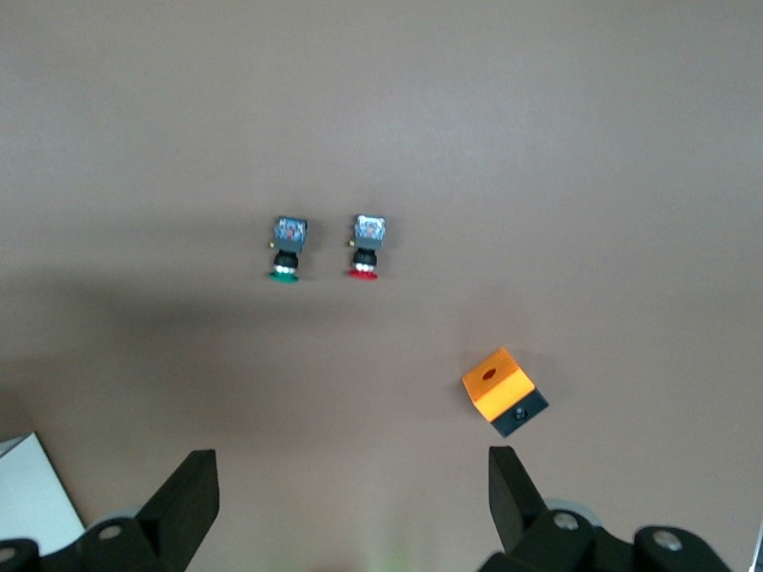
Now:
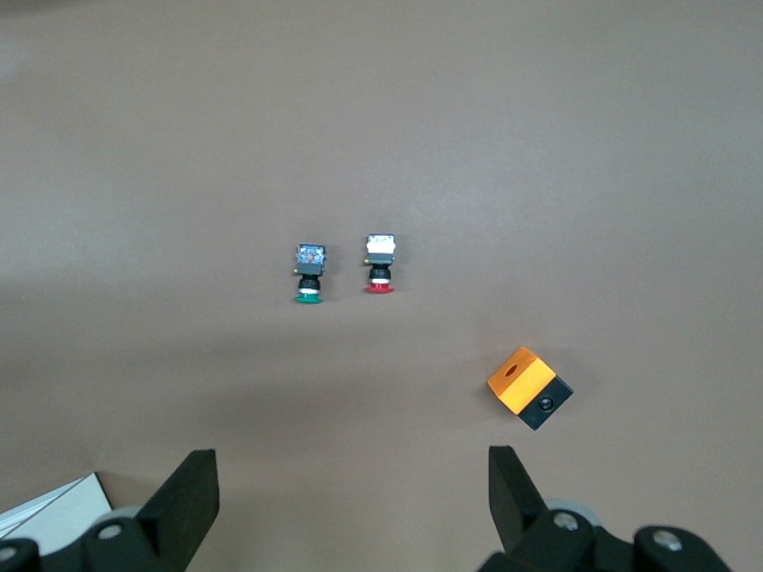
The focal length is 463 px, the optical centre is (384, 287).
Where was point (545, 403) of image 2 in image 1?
[519, 413]
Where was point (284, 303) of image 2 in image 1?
[255, 277]
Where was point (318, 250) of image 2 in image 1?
[300, 226]
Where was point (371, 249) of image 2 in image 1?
[358, 232]
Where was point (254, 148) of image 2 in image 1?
[234, 95]
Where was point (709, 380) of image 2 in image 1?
[677, 397]
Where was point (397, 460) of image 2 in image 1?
[361, 445]
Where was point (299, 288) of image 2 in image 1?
[275, 264]
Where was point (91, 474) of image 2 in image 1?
[31, 434]
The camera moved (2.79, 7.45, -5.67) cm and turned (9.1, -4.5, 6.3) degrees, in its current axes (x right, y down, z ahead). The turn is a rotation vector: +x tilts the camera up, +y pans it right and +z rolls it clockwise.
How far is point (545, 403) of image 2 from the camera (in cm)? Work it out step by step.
Match in image 1: (519, 413)
Lens distortion: small
With the camera's turn undone = (519, 413) rotated by (-9.1, 4.5, -6.3) degrees = (587, 482)
Parallax in y = 482 - 403 = 79 px
Pixels from centre = 482 - 287 = 195 px
Depth = (focal length * move down - pixels from centre * move ahead) / parallax = (463 * 7.45 - 195 * (-5.67)) / 79 = (3449.35 - (-1105.65)) / 79 = 4555 / 79 = 57.7 cm
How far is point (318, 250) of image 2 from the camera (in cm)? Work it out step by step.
Match in image 1: (300, 226)
Lens distortion: small
With the camera's turn undone = (300, 226) rotated by (-9.1, 4.5, -6.3) degrees = (335, 307)
Parallax in y = 307 - 250 = 57 px
Pixels from centre = 307 - 287 = 20 px
Depth = (focal length * move down - pixels from centre * move ahead) / parallax = (463 * 7.45 - 20 * (-5.67)) / 57 = (3449.35 - (-113.4)) / 57 = 3562.75 / 57 = 62.5 cm
